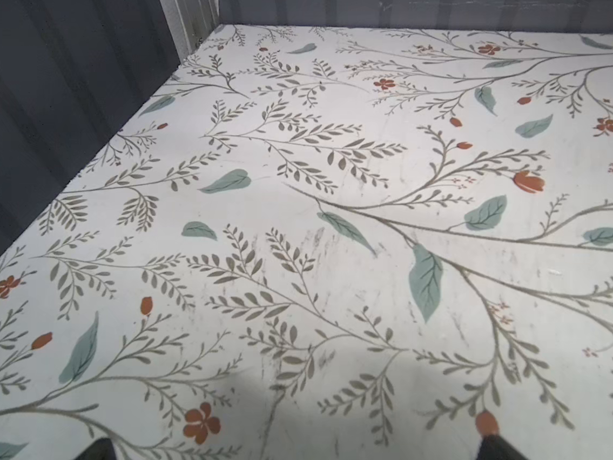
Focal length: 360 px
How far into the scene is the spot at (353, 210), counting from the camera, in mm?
204 mm
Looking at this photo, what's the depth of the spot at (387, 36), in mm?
332 mm
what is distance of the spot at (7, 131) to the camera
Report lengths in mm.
259 mm
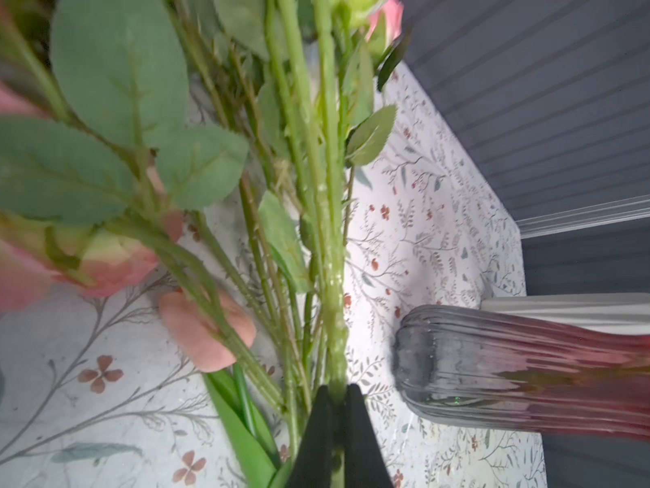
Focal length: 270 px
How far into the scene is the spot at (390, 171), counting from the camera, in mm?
317 mm
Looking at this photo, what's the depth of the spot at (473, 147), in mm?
566 mm
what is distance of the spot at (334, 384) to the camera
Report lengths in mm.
87 mm
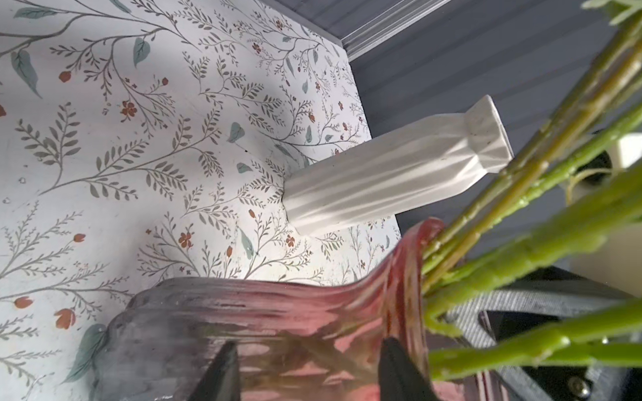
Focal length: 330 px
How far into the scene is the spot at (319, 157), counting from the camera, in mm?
500 mm
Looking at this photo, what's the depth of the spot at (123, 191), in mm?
251 mm
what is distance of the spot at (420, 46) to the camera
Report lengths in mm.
683 mm
